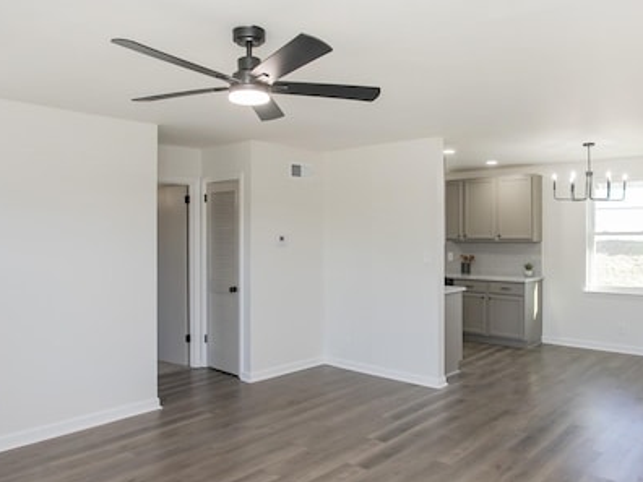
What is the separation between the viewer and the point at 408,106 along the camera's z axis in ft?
13.4

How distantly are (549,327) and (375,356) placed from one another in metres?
2.87

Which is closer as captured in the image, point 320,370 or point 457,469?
point 457,469

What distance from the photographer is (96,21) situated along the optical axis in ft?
8.52

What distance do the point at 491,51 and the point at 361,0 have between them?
0.91 m

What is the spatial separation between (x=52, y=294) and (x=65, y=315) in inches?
7.6

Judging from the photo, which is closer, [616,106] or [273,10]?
[273,10]

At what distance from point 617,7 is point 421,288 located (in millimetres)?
3571

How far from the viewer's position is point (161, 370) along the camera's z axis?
6285 millimetres

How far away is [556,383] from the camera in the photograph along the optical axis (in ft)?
17.3

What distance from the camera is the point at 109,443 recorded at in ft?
13.5

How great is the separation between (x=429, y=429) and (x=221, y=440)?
1568mm

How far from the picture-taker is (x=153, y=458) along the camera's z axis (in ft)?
12.5

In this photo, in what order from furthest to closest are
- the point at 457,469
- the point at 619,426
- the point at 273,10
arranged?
the point at 619,426, the point at 457,469, the point at 273,10

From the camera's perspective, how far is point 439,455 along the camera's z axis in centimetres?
369

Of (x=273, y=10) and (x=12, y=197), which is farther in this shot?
(x=12, y=197)

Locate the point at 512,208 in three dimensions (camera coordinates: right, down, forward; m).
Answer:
(2.60, -0.44, 7.19)

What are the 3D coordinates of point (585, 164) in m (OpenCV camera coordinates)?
(3.43, -0.99, 6.79)

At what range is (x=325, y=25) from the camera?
254cm

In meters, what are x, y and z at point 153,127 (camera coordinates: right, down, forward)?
(-1.43, -0.98, 4.84)

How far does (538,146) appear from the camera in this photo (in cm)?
575

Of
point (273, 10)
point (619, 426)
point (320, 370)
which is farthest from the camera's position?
point (320, 370)

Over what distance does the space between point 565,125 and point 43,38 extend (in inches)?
157
